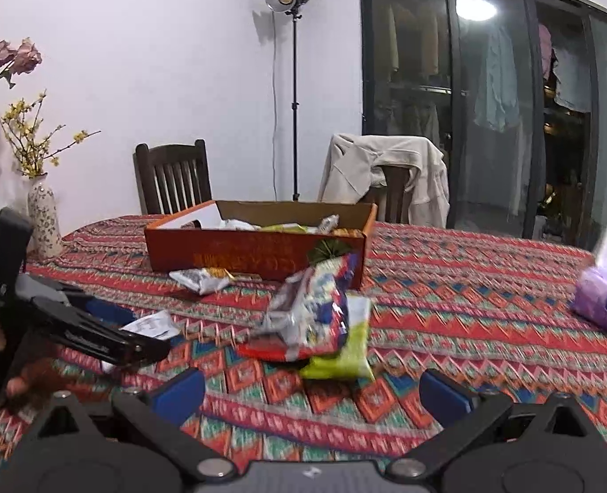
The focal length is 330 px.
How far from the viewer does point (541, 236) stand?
2735mm

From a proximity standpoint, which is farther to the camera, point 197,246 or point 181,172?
point 181,172

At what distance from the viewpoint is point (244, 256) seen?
0.423 metres

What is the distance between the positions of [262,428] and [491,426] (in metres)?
0.167

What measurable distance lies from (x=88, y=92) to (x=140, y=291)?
76.9 centimetres

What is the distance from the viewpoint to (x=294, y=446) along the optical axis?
0.178 metres

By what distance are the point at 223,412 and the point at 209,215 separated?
0.478 m

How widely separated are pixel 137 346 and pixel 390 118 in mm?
2134

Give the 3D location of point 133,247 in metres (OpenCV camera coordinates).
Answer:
(-0.346, -0.008, 0.611)

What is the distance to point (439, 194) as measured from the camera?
1.243m

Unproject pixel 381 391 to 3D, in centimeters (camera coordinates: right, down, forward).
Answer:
(5.9, 10.8, 22.5)

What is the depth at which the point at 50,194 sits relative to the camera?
575mm

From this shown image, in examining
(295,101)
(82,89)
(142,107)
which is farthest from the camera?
(295,101)

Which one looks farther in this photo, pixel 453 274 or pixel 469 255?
pixel 469 255

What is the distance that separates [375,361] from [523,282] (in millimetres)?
313

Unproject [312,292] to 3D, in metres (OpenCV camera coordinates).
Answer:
(0.008, 0.041, 0.293)

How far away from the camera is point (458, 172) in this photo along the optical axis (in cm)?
188.0

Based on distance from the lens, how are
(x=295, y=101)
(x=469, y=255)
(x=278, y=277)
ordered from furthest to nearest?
1. (x=295, y=101)
2. (x=469, y=255)
3. (x=278, y=277)

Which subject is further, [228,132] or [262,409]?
[228,132]

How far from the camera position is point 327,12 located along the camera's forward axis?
1695 millimetres

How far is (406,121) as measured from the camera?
2.001 metres

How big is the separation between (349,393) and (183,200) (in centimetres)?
117.0

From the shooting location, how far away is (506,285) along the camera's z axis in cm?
40.4
